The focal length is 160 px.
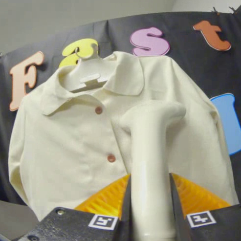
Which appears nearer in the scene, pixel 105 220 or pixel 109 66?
pixel 105 220

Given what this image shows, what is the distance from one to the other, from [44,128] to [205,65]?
0.725 m

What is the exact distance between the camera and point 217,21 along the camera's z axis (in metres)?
0.704

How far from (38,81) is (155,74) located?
664 mm

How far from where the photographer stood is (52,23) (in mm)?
1695

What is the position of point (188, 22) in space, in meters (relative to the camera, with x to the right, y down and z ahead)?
(0.380, -0.676, 0.726)

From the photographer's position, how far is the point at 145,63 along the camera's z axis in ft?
1.102

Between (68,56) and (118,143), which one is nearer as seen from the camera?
(118,143)

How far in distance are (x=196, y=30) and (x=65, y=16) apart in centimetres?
184.5

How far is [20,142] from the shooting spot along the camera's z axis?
303mm

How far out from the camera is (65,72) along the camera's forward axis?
34.7 cm

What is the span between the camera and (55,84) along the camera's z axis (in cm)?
31.1

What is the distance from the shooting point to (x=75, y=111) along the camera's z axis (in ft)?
0.976

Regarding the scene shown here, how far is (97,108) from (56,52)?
0.712 m

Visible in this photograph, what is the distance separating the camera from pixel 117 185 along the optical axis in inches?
4.92

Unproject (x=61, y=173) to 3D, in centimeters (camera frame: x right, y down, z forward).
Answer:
(-11.2, 11.1, 26.7)
